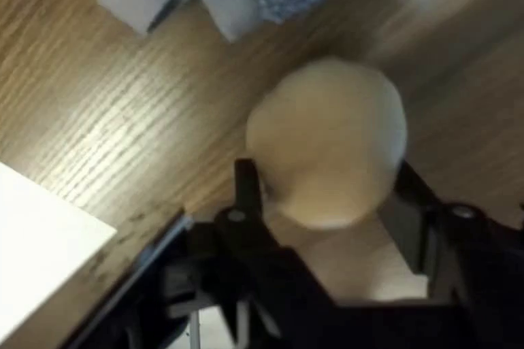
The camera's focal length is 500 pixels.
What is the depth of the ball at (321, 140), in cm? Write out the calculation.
Physical span ≈ 5.0 cm
Edges: (249, 116), (399, 168)
Span in the image = √((399 - 249)² + (168 - 116)²) = 159 px
Depth = focal length · physical span / span in the image = 500 · 5.0 / 159 = 15.7 cm
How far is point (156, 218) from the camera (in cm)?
22.0
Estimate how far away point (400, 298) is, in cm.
24.4
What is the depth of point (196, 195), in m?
0.14
